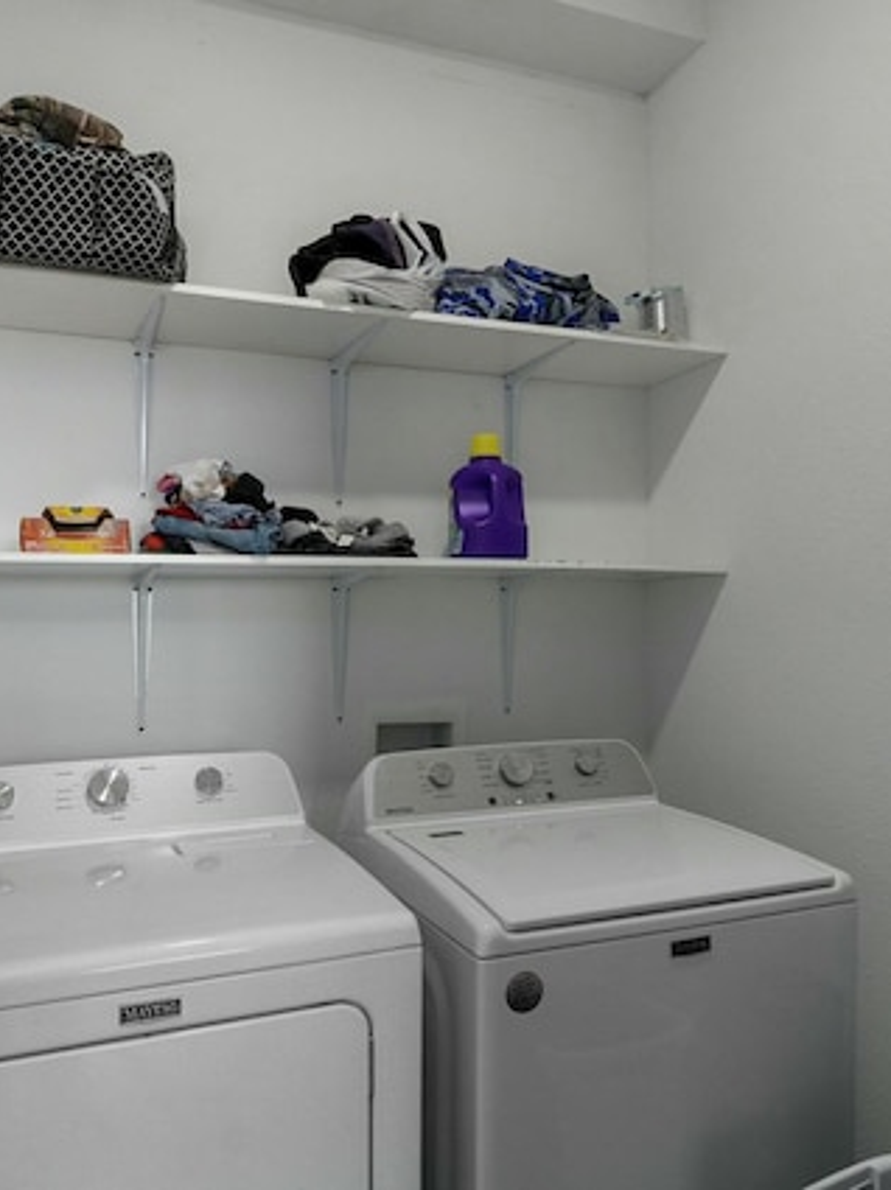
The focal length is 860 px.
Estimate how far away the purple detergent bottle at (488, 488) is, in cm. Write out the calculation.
Edge pixels: (490, 432), (490, 560)
Physical size ≈ 32.9 cm
Apparent size = 560 - 432 = 128 px
Depth = focal length * physical size / apparent size = 860 * 32.9 / 128 = 221.0 cm
